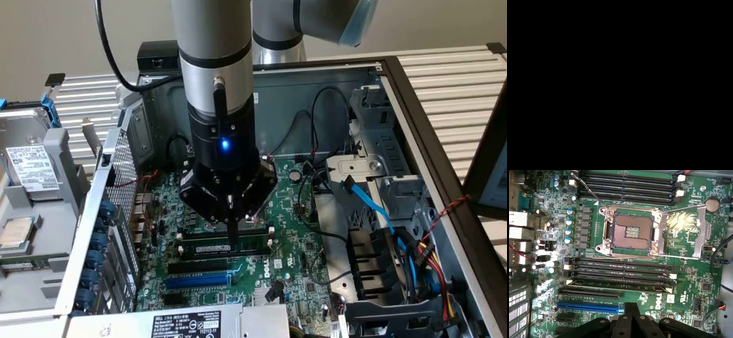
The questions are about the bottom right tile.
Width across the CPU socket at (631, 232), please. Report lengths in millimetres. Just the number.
59

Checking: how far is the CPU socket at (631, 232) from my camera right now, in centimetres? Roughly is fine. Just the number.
21

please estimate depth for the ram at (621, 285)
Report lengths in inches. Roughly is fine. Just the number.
8

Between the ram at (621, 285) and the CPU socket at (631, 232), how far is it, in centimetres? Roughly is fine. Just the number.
8

